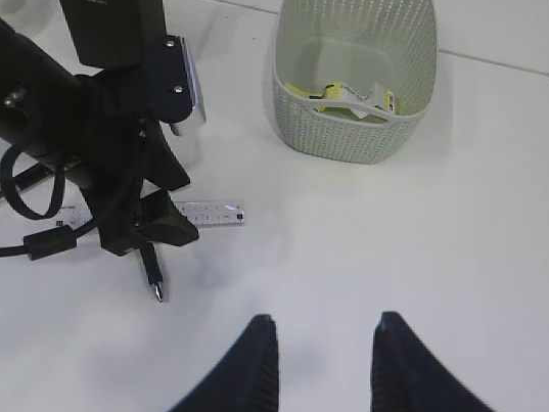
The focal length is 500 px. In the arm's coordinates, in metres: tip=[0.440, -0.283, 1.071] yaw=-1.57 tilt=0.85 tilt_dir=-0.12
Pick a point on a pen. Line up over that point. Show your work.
Pen: pixel (154, 282)
Where the gripper would land: (262, 410)
Gap right in the picture ≈ -0.092 m
Gap up in the picture ≈ 0.099 m
Picture right, in the arm's axes = (cos(yaw), sin(yaw)) = (cos(-1.57), sin(-1.57)) = (0.001, -1.000)
Picture up, in the arm's axes = (-sin(yaw), cos(yaw)) = (1.000, 0.001)
Move = gap right × picture right + gap up × picture up = -0.092 × (0.001, -1.000) + 0.099 × (1.000, 0.001) = (0.099, 0.092) m
Goal = tip + move = (0.440, -0.283) + (0.099, 0.092) = (0.539, -0.191) m
Distance to move = √(0.099² + 0.092²) = 0.135 m
Lined up before moving (within 0.02 m)? 0.135 ≥ 0.02, so no
